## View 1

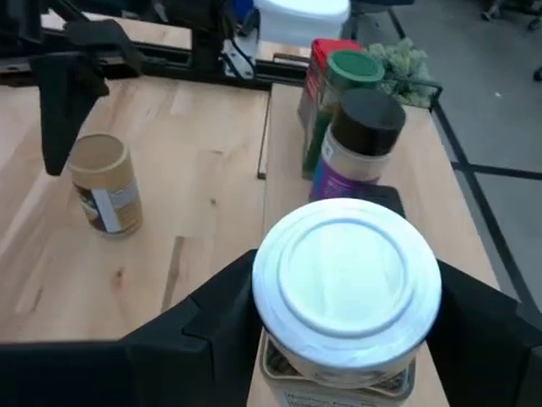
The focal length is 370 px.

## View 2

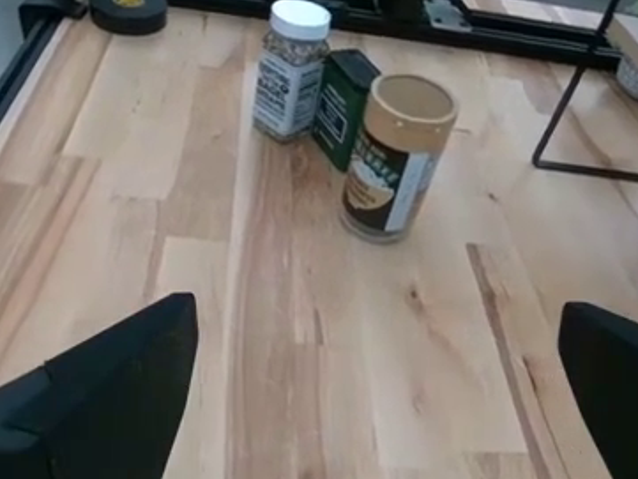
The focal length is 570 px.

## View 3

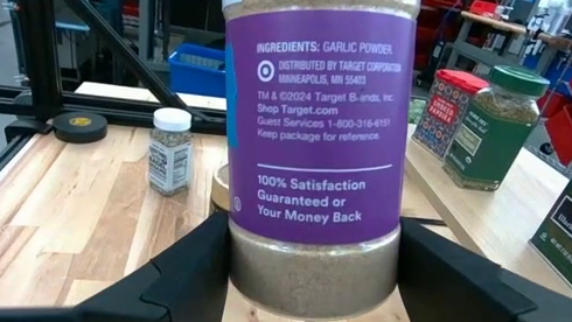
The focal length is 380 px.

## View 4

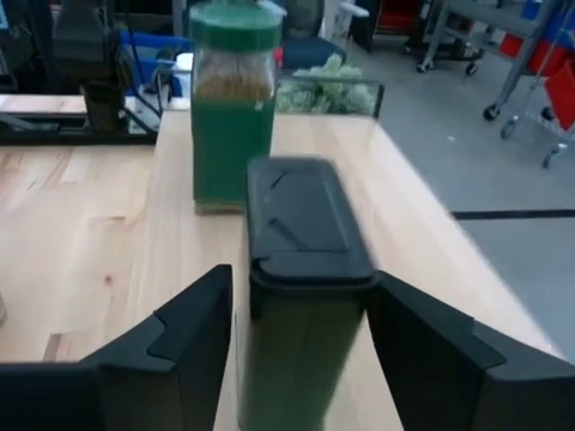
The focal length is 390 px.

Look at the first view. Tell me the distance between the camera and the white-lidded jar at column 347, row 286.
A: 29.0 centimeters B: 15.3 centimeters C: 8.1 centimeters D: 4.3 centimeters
C
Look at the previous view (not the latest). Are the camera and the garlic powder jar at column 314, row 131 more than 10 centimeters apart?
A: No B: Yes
A
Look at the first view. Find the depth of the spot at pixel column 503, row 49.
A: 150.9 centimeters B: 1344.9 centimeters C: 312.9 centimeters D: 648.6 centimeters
C
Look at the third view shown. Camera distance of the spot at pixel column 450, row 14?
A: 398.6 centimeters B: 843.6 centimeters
A
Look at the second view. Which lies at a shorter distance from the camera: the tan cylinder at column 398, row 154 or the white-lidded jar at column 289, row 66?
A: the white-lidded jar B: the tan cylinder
B
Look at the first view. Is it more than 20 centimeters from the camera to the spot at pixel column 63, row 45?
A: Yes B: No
A
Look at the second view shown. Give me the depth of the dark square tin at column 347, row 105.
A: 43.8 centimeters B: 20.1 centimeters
A
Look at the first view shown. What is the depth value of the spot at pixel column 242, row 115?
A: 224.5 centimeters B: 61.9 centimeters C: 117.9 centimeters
B
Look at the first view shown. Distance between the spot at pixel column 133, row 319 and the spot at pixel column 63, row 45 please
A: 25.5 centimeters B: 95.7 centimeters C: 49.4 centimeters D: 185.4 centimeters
A
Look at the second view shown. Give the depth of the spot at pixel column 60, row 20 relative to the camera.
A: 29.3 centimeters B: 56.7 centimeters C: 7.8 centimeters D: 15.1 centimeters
B
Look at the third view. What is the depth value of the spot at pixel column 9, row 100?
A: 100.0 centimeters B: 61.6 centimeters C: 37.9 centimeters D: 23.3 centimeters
B
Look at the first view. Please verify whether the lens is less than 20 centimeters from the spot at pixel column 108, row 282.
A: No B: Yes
A
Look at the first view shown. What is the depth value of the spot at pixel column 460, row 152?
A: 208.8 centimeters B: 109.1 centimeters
A
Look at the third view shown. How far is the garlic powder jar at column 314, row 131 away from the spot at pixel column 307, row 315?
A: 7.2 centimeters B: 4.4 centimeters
B
